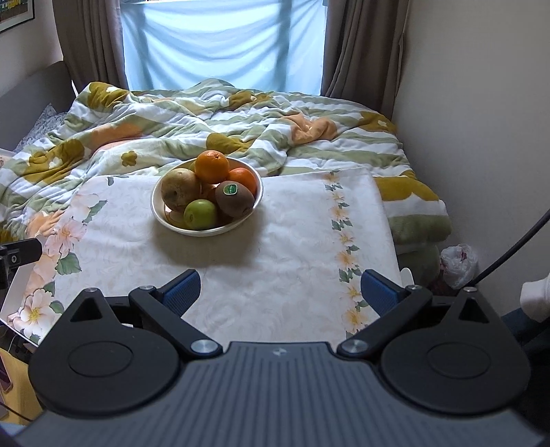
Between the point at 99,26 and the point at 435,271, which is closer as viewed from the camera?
the point at 435,271

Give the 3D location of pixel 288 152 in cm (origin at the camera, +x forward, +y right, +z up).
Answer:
(89.1, 3.9, 21.0)

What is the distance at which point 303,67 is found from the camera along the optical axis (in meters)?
1.378

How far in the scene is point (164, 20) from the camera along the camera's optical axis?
43.46 inches

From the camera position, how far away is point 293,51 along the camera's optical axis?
51.30 inches

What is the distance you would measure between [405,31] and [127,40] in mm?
1621

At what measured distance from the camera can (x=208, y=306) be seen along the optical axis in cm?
30.6

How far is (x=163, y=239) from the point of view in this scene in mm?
375

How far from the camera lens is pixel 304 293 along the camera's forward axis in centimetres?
32.8

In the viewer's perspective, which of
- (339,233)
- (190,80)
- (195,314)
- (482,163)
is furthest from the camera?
(190,80)

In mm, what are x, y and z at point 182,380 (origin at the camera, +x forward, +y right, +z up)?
(43, -20, -36)

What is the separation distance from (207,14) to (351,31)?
82.0 centimetres

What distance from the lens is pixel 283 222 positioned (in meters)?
0.413

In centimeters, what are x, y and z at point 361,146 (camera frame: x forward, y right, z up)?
(90.8, 31.4, 24.5)

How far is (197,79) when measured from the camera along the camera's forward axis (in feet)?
4.592

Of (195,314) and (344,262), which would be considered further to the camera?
(344,262)

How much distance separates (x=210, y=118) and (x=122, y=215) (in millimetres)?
776

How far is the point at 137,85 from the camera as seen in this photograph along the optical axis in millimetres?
1377

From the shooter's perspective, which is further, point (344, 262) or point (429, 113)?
point (429, 113)

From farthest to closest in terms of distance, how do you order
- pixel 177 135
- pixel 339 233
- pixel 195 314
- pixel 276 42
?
pixel 276 42 > pixel 177 135 > pixel 339 233 > pixel 195 314

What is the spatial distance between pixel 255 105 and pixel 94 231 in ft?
3.008

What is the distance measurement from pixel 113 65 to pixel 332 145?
1375 millimetres

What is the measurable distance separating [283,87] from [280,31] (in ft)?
1.216
